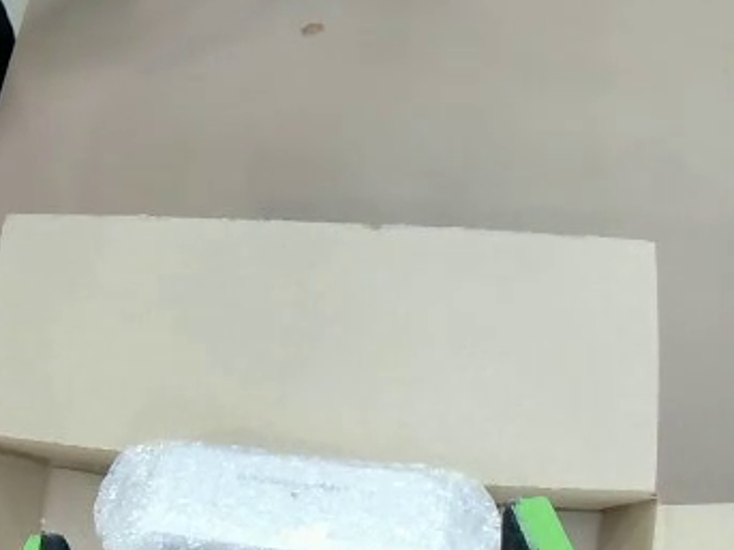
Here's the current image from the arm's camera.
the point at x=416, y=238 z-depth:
373 mm
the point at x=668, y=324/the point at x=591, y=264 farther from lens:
the point at x=668, y=324
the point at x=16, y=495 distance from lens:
406 mm
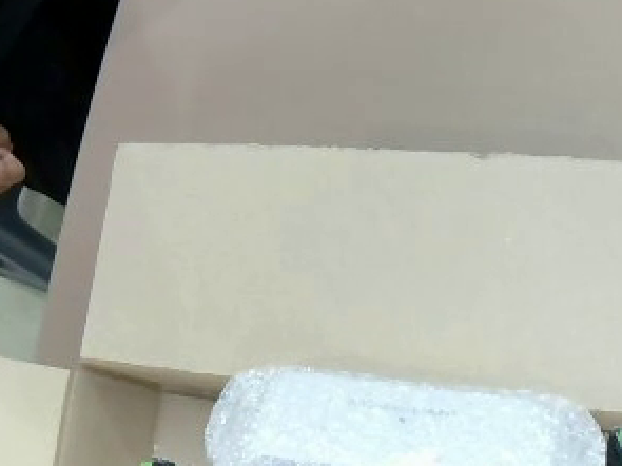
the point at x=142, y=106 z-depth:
557 mm
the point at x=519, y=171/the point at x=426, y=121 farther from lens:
the point at x=426, y=121
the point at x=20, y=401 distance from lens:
396 mm
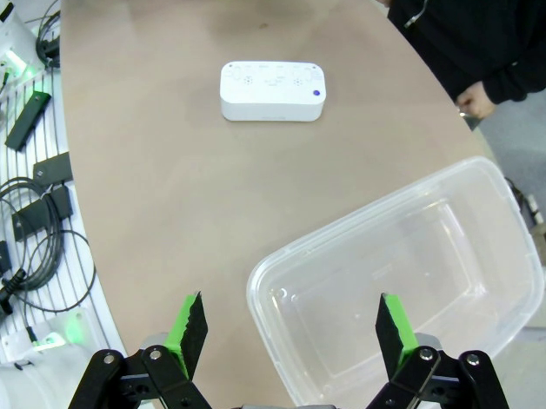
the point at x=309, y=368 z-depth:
338 mm
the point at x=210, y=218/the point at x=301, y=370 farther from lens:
the point at x=210, y=218
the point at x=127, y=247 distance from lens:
366 mm
